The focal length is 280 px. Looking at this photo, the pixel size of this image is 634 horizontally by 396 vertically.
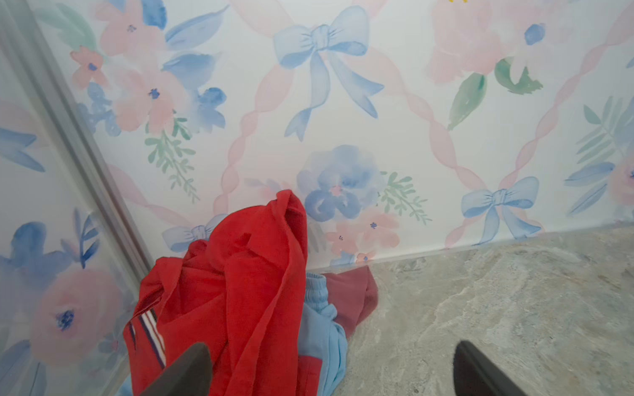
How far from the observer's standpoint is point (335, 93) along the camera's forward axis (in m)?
0.447

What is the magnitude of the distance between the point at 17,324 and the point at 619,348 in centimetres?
73.4

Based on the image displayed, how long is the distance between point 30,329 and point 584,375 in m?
0.674

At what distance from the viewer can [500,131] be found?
0.463 metres

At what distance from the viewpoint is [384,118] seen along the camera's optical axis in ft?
1.508

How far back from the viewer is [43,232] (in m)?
0.415

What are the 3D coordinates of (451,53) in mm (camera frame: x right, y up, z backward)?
(208, 208, -418)

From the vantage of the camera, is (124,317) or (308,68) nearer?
(308,68)

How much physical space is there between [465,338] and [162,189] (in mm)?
526

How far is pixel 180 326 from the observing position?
31.5cm

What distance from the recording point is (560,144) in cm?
46.8

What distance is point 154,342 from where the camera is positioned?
36.2 cm

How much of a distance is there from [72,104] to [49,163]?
0.287 feet

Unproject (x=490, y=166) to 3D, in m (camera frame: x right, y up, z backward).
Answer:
(0.313, 0.052, -0.488)

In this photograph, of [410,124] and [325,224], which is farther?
[325,224]

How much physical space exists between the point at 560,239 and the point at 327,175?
1.446ft

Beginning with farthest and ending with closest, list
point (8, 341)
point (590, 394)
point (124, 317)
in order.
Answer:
point (124, 317), point (8, 341), point (590, 394)

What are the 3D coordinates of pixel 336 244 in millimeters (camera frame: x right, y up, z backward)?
(40, -85, -555)

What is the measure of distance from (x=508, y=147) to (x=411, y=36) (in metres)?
0.248

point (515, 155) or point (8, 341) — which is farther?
point (515, 155)

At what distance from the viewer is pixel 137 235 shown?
543 millimetres

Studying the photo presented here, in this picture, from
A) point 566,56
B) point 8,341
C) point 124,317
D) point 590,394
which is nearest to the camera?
point 590,394

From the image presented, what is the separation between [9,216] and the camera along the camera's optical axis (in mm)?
377
